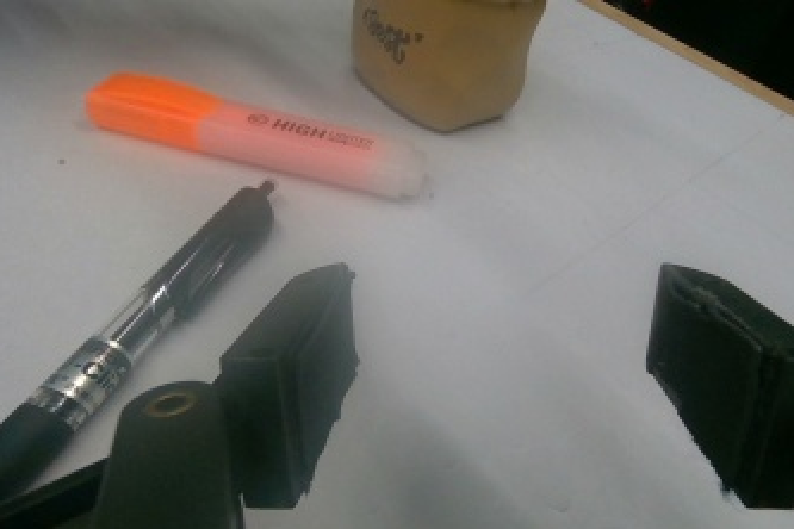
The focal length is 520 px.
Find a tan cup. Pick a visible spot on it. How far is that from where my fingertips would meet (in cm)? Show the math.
Where the fingertips would meet: pixel (502, 315), depth ≈ 11.2 cm
Tan cup: pixel (439, 48), depth ≈ 20.6 cm
Forward = object depth - fingertip depth = 20.6 - 11.2 = 9.4 cm
Right of the fingertips ≈ -1.8 cm
Down from the fingertips ≈ -10.1 cm
Distance = √(forward² + right² + down²) = √(9.4² + (-1.8)² + (-10.1)²) = 13.9 cm
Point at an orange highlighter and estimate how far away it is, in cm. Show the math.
Position in the image: (144, 106)
Edges: (92, 93), (423, 175)
Apparent size = √((423 - 92)² + (175 - 93)²) = 341 px
Actual size ≈ 11.9 cm
Depth = focal length · actual size / apparent size = 520 · 11.9 / 341 = 18.1 cm
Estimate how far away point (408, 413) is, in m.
0.136
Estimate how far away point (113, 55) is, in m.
0.221
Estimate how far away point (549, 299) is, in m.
0.177
